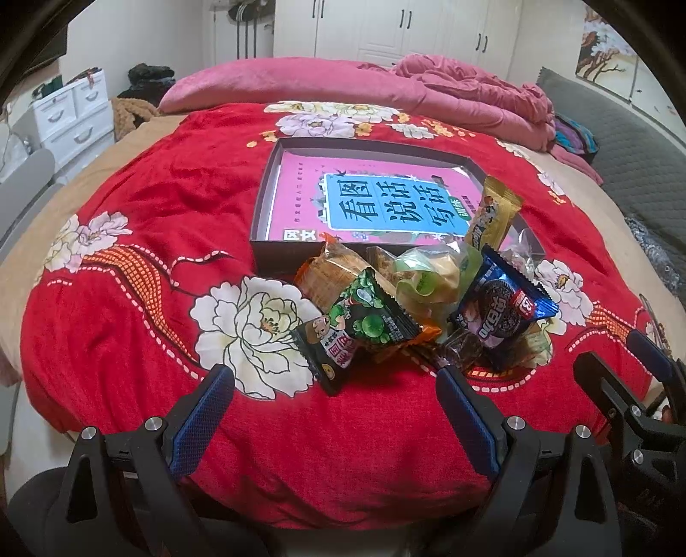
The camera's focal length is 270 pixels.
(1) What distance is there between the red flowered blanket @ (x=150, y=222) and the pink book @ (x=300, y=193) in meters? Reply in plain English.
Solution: Estimated: 0.185 m.
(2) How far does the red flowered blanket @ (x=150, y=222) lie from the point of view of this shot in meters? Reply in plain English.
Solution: Maybe 0.248 m.
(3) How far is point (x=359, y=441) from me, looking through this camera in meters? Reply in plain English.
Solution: Depth: 0.140 m.
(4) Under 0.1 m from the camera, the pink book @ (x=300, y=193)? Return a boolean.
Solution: False
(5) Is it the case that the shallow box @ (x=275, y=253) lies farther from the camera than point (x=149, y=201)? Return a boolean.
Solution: False
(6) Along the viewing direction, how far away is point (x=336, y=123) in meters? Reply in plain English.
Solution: That's 0.435 m.
